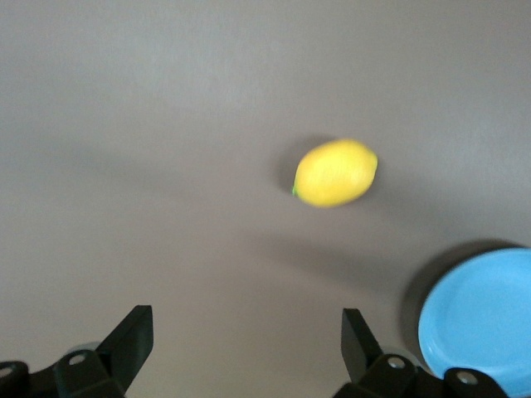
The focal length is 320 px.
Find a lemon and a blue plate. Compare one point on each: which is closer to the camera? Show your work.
Lemon: pixel (336, 172), depth ≈ 31.2 cm
Blue plate: pixel (474, 323), depth ≈ 39.4 cm
Comparison: 31.2 < 39.4
Answer: lemon
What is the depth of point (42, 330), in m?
0.450
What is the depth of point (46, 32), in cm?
35.4
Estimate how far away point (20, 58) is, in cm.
36.2
